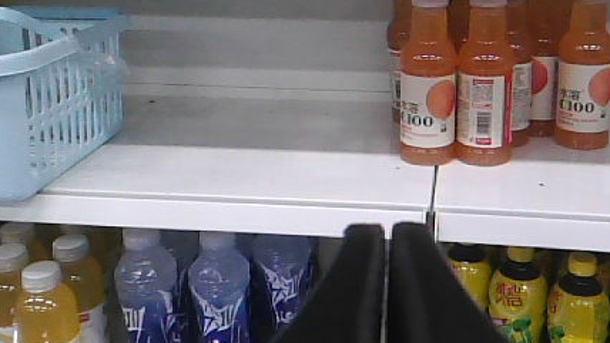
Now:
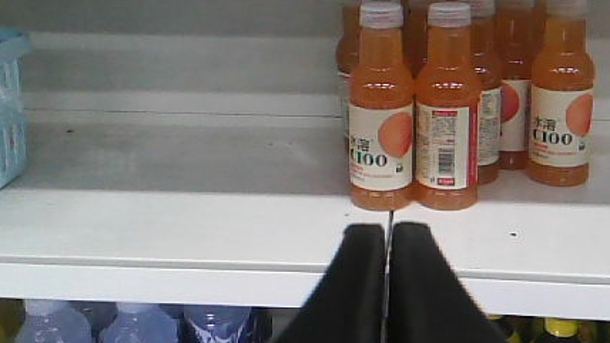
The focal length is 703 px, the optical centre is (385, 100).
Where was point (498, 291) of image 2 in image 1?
[529, 226]
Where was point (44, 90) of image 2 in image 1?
[129, 66]
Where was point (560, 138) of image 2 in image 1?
[584, 107]
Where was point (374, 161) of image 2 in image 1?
[421, 122]
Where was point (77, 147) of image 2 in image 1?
[160, 114]
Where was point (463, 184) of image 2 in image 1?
[499, 143]
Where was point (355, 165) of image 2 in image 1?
[405, 126]
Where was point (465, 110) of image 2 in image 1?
[501, 79]
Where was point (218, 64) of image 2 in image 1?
[281, 45]
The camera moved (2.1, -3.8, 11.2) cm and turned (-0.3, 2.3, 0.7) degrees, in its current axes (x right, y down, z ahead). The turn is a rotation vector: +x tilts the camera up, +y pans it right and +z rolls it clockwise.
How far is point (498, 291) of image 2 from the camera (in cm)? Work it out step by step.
In image 1: (529, 226)
Lens distortion: small
With the camera's turn undone = (529, 226) rotated by (0.3, -2.3, -0.7) degrees = (501, 220)
Disparity in y = 220 - 291 = -71 px
Pixels from centre = 220 - 100 = 120 px
Depth = (focal length * move down - pixels from centre * move ahead) / disparity = (703 * (-3.8) - 120 * 11.2) / (-71) = (-2671.4 - 1344) / (-71) = -4015.4 / (-71) = 56.6 cm
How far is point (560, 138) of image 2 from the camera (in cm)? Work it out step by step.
In image 1: (584, 107)
Lens distortion: small
With the camera's turn undone = (584, 107) rotated by (0.3, -2.3, -0.7) degrees = (554, 101)
Disparity in y = 101 - 138 = -37 px
Pixels from centre = 101 - 100 = 1 px
Depth = (focal length * move down - pixels from centre * move ahead) / disparity = (703 * (-3.8) - 1 * 11.2) / (-37) = (-2671.4 - 11.2) / (-37) = -2682.6 / (-37) = 72.5 cm
